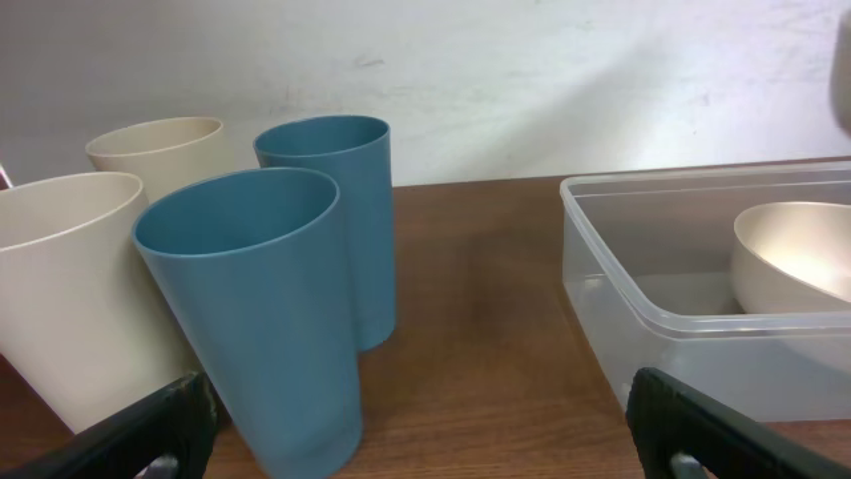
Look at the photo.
Question: I need to line up with the cup at <299, 139>. How far sideways? Tell me briefly.
Answer: 9.7 cm left or so.

Question: I need to line up with the container at <648, 220>. How far sideways? Tell me briefly.
Answer: 19.5 cm right or so.

Question: How far back from the lens is the cup at <299, 139>? Tell me briefly.
Answer: 32.9 cm, roughly.

Question: How far from the camera would you say the container at <648, 220> is? Tell me briefly.
Answer: About 37.9 cm.

